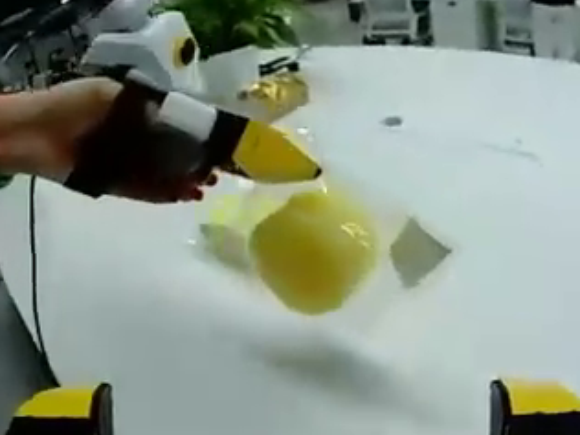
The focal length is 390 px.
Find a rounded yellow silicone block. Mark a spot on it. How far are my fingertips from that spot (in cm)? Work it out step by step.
Where the fingertips would meet: pixel (331, 376), depth ≈ 12.8 cm
Rounded yellow silicone block: pixel (316, 250), depth ≈ 22.7 cm
Forward = object depth - fingertip depth = 22.7 - 12.8 = 9.9 cm
Right of the fingertips ≈ -0.1 cm
Down from the fingertips ≈ -3.6 cm
Distance = √(forward² + right² + down²) = √(9.9² + (-0.1)² + (-3.6)²) = 10.5 cm
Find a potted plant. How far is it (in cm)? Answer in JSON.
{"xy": [237, 11], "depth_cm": 76.3}
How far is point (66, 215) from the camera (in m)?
0.601
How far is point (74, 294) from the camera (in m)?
0.415
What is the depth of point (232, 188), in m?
0.546
